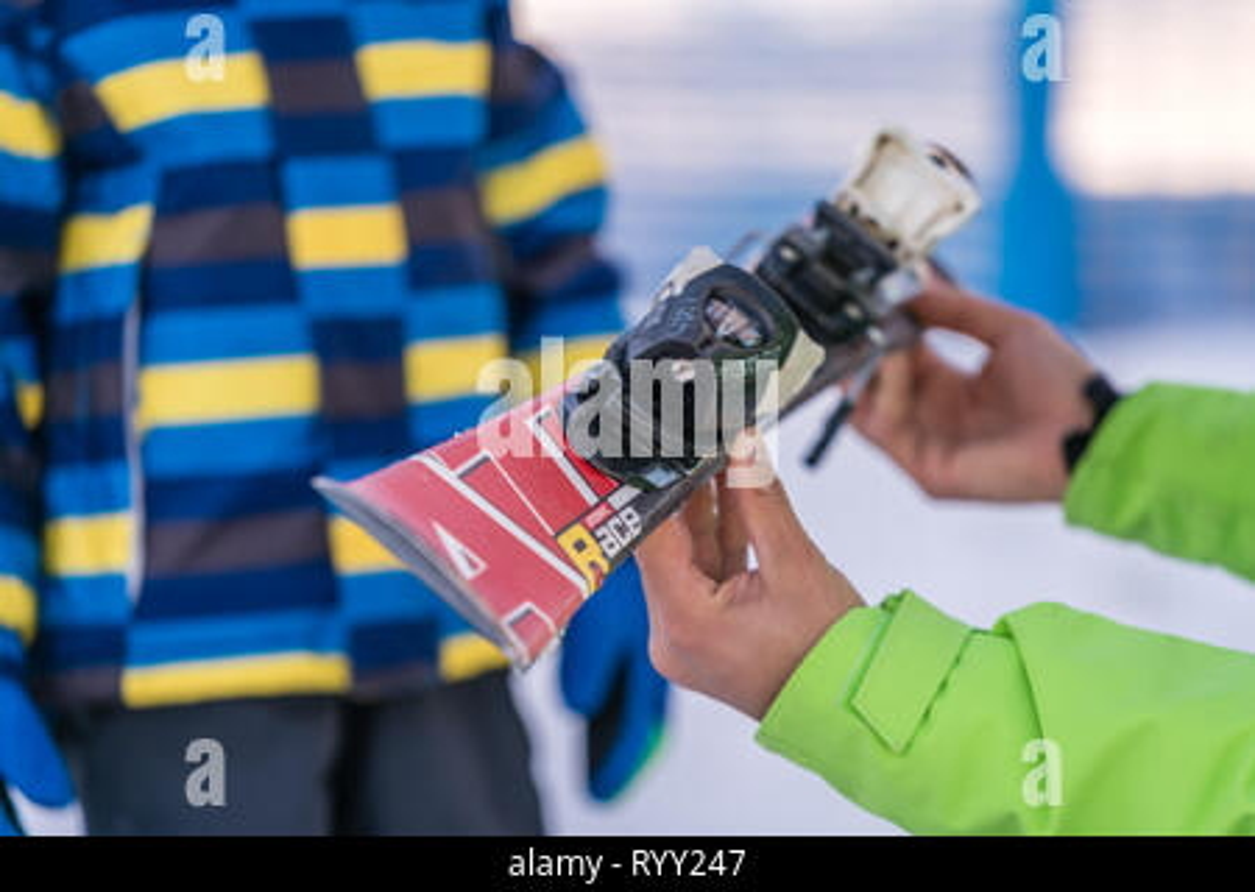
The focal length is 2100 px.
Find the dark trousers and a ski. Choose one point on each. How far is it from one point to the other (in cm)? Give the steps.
Dark trousers: at (310, 762), depth: about 143.0 cm
Ski: at (662, 405), depth: about 98.5 cm
Gap in the image plane: about 33.0 cm
Depth gap = 143.0 - 98.5 = 44.5 cm
Distance = sqrt(gap in the image plane^2 + depth gap^2) = sqrt(33.0^2 + 44.5^2) = 55.4 cm
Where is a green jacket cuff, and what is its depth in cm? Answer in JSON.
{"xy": [865, 681], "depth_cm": 107.4}
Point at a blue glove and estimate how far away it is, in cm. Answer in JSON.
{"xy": [614, 681], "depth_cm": 156.3}
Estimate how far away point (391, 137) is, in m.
1.423
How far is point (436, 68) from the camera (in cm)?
144.3
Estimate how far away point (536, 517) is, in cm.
99.3
